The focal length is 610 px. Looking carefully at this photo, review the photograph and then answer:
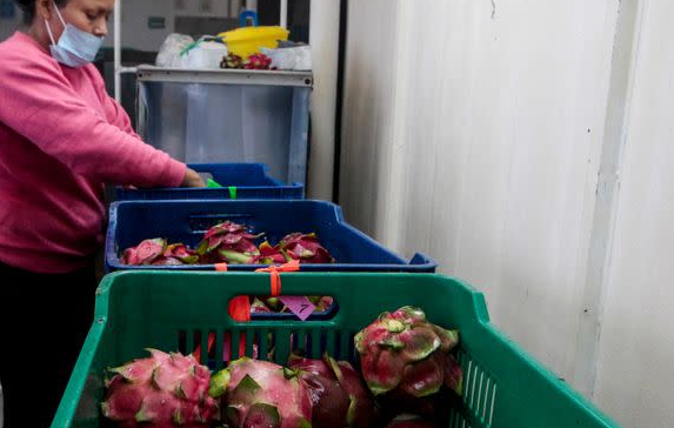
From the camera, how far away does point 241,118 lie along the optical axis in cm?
241

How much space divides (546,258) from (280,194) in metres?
0.82

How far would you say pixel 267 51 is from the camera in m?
2.51

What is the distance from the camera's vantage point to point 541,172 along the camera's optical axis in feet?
3.49

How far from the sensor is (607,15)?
86cm

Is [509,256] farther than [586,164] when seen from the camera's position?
Yes

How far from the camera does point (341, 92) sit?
126 inches

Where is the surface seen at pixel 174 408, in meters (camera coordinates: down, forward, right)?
(0.21, 0.66, -0.17)

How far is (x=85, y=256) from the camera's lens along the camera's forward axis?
1.60m

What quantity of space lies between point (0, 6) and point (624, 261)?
8195 mm

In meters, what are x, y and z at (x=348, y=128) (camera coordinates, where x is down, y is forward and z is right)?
(-0.41, 2.97, 0.06)

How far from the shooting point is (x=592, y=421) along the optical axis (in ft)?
1.81

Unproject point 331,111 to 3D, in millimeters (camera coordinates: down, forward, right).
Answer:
(-452, 2687, -27)

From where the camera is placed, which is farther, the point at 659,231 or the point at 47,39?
the point at 47,39

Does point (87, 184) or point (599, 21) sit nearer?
point (599, 21)

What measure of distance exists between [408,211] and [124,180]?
0.88 meters

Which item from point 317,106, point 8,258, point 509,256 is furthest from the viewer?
point 317,106

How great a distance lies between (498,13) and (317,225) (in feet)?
2.07

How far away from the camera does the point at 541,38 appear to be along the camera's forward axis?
106 cm

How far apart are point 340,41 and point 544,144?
230 centimetres

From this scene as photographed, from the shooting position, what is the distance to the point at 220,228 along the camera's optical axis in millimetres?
1280

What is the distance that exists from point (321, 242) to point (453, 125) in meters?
0.44

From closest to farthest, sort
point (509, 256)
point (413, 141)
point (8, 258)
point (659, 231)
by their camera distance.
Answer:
point (659, 231), point (509, 256), point (8, 258), point (413, 141)
